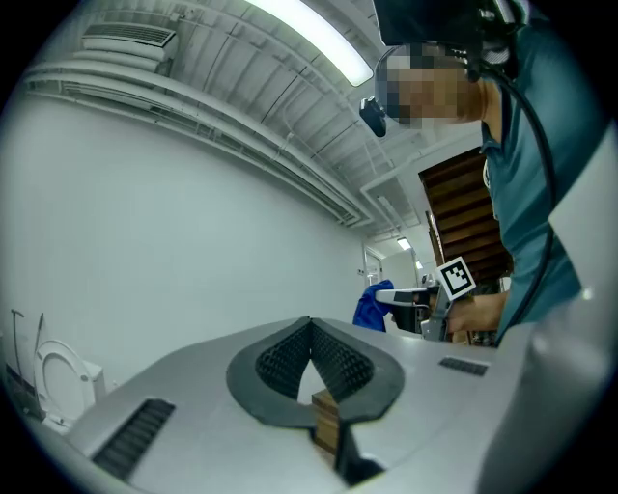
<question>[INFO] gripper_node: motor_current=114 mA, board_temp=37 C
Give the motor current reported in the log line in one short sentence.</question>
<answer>The motor current is 114 mA.</answer>
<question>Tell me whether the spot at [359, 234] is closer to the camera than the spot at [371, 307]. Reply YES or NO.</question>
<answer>NO</answer>
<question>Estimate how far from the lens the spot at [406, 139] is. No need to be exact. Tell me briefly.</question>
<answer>1.3 metres, roughly.</answer>
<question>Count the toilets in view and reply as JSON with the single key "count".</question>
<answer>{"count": 1}</answer>
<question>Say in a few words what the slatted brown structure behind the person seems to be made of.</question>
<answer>Brown wood</answer>
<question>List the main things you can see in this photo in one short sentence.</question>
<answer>There is a person in a teal top, a toilet, a black-and-white square marker, a wall-mounted air conditioner, ceiling pipes, a strip light and dark gripper fingers.</answer>
